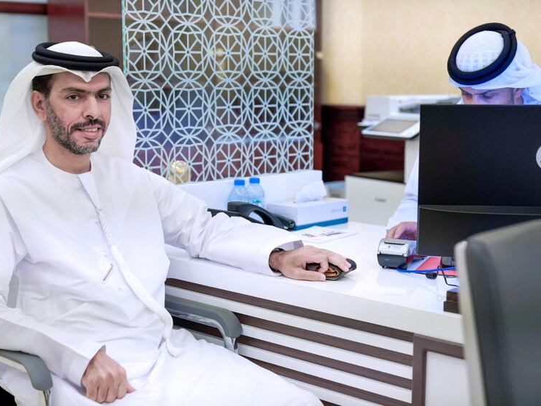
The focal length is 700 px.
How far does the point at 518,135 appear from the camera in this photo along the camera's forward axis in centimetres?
166

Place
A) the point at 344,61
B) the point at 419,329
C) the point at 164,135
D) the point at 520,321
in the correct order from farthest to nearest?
1. the point at 344,61
2. the point at 164,135
3. the point at 419,329
4. the point at 520,321

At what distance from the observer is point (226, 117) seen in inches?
114

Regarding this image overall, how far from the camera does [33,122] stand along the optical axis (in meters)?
1.98

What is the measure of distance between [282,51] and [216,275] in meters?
1.28

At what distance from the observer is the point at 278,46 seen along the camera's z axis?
10.0ft

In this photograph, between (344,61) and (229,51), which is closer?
(229,51)

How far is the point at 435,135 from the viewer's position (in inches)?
67.5

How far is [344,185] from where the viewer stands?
629cm

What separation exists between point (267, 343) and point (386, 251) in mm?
447

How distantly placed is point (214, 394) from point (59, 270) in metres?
0.53

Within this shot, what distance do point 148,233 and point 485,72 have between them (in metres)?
1.16

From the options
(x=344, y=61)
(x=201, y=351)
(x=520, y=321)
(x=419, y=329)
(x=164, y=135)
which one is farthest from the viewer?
(x=344, y=61)

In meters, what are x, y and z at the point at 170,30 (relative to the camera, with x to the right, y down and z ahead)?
(-0.38, -0.66, 2.67)

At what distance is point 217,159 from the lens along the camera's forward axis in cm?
286

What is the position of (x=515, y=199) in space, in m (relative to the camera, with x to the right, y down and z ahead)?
(0.59, -0.01, 1.70)

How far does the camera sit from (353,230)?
106 inches

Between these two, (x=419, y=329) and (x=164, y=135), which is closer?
(x=419, y=329)

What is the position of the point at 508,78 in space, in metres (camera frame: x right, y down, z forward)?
(0.75, -0.39, 2.22)

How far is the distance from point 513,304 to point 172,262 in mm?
1407

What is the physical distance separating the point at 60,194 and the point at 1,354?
474 mm

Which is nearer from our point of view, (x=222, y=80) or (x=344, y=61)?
(x=222, y=80)

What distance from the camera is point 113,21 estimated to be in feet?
15.5
